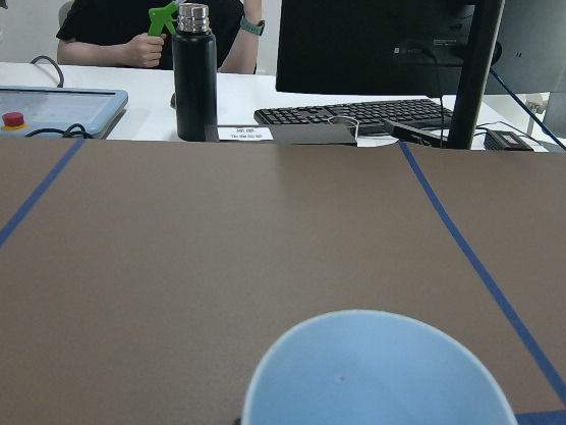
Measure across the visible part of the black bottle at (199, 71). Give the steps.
Real size ≈ 6.8 cm
Opposite edges: (174, 73), (216, 71)
Size in the image = √((216 - 174)² + (73 - 71)²) = 42 px
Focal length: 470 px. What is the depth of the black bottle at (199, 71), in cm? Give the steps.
Distance from the camera = focal length × real size / size in the image = 470 × 6.8 / 42 = 76.1 cm
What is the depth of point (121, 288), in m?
0.344
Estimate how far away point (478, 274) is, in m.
0.399
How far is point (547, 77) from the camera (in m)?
0.827
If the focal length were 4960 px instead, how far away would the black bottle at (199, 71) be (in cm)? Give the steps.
Distance from the camera = focal length × real size / size in the image = 4960 × 6.8 / 42 = 803.0 cm
